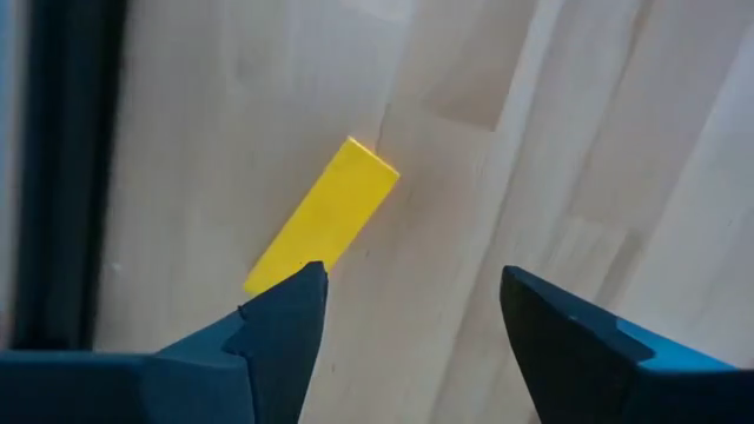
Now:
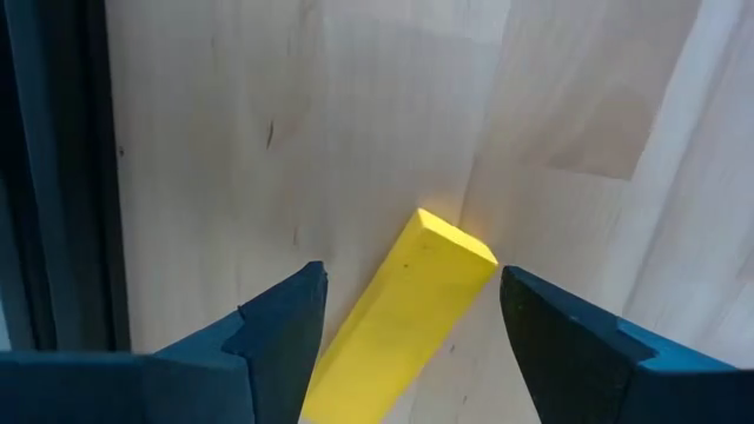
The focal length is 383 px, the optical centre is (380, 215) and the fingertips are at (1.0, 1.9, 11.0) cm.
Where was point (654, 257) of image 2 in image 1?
[512, 192]
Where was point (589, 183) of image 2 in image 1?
[466, 131]
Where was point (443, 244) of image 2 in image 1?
[366, 157]
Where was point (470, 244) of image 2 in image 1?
[383, 162]
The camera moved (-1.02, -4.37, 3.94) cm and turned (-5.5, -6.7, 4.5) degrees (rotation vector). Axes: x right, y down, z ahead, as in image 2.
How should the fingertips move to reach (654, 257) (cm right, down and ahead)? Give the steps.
Same point in image 1: (512, 192)
Lens distortion: small
Without the rotation = (512, 192) rotated by (5.5, 6.7, -4.5) degrees = (563, 140)
Shift in y = 140 - 257 = -117 px
Pixels from centre = 140 - 215 = -75 px
Depth = (focal length * move down - pixels from centre * move ahead) / shift = (383 * (-4.37) - (-75) * 3.94) / (-117) = (-1673.71 - (-295.5)) / (-117) = -1378.21 / (-117) = 11.8 cm
Right of the camera = (x - centre x) * depth / focal length = (654 - 380) * 11.8 / 383 = 8.4 cm
Down from the camera = (y - centre y) * depth / focal length = (257 - 215) * 11.8 / 383 = 1.3 cm
From the fingertips = (right, down, depth) - fingertips = (8.4, 1.3, 11.8) - (1.0, 1.9, 11.0) = (7.4, -0.6, 0.8) cm
Is that point where the fingertips would close? no
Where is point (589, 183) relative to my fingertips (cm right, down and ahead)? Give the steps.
Same point in image 1: (466, 131)
Lens distortion: small
Without the rotation = (466, 131) rotated by (5.5, 6.7, -4.5) degrees = (509, 79)
Shift in y = 79 - 183 = -104 px
Pixels from centre = 79 - 215 = -136 px
Depth = (focal length * move down - pixels from centre * move ahead) / shift = (383 * (-4.37) - (-136) * 3.94) / (-104) = (-1673.71 - (-535.84)) / (-104) = -1137.87 / (-104) = 10.9 cm
Right of the camera = (x - centre x) * depth / focal length = (589 - 380) * 10.9 / 383 = 5.9 cm
Down from the camera = (y - centre y) * depth / focal length = (183 - 215) * 10.9 / 383 = -0.9 cm
From the fingertips = (right, down, depth) - fingertips = (5.9, -0.9, 10.9) - (1.0, 1.9, 11.0) = (4.9, -2.8, -0.1) cm
Is that point where the fingertips would close? no
